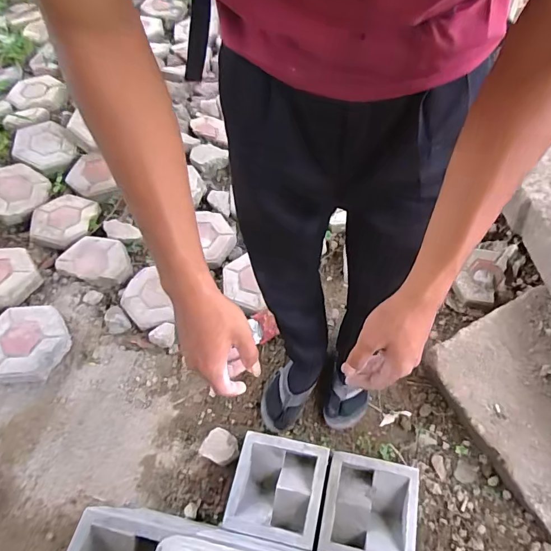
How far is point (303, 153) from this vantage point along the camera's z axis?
1.759ft

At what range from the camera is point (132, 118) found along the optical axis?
0.37 meters

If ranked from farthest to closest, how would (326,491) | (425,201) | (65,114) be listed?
1. (65,114)
2. (326,491)
3. (425,201)

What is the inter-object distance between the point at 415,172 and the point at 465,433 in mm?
792

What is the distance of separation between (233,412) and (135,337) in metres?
0.36

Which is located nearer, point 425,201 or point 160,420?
point 425,201

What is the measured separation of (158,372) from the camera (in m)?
1.17

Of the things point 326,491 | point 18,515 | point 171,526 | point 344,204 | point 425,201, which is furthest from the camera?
point 18,515

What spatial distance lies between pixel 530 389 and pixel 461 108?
0.81 meters

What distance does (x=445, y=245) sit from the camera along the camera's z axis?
0.38 meters

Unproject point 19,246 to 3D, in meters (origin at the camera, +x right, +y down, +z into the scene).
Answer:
(-0.802, -0.093, 1.382)

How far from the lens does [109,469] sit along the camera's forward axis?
3.474 feet

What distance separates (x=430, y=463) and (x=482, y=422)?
0.17m

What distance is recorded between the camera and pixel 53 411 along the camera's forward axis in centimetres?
112.2

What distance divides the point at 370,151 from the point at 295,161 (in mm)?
101

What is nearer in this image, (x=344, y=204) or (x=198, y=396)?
(x=344, y=204)

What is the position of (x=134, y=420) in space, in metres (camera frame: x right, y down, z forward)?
(-0.361, 0.377, 1.119)

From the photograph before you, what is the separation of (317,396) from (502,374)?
47.9 centimetres

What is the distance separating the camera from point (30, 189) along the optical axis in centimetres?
147.0

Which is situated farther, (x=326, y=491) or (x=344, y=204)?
(x=326, y=491)

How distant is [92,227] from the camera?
1.40m

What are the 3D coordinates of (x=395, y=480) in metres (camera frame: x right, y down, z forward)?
(0.274, 0.460, 0.912)

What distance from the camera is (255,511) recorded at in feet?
3.02
